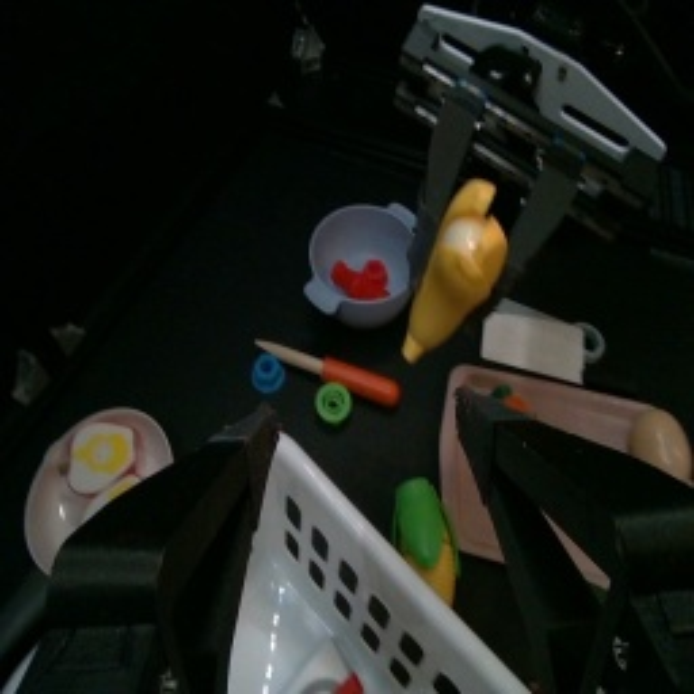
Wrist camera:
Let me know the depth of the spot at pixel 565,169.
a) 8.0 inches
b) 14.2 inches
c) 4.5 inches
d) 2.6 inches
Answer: a
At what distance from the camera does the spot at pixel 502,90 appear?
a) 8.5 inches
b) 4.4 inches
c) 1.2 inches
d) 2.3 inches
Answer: a
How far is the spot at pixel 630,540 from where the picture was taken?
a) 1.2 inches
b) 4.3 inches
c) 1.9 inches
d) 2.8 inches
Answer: d
